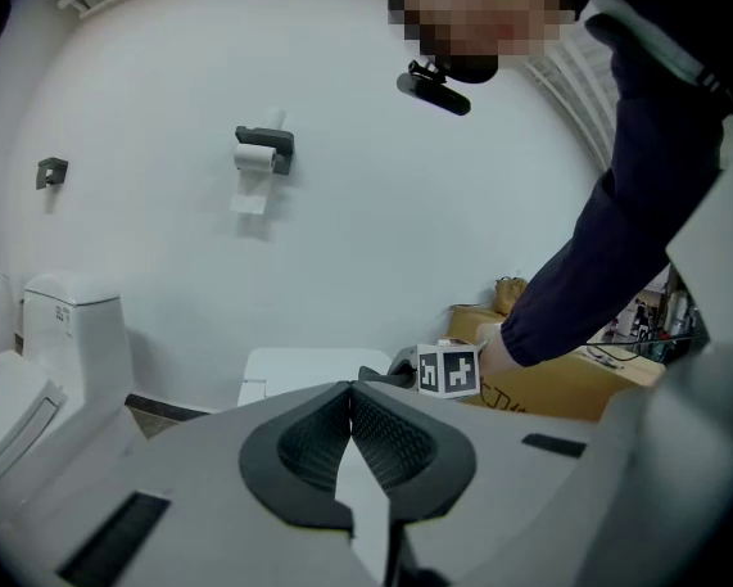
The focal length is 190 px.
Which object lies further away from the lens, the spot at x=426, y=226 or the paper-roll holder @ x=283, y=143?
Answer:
the spot at x=426, y=226
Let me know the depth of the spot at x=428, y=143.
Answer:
0.610 metres
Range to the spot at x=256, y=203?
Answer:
0.459 metres
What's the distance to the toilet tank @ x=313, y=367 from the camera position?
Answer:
0.454 metres
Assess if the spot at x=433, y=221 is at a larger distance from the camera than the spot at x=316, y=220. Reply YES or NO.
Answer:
YES
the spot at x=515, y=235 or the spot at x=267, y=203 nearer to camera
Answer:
the spot at x=267, y=203
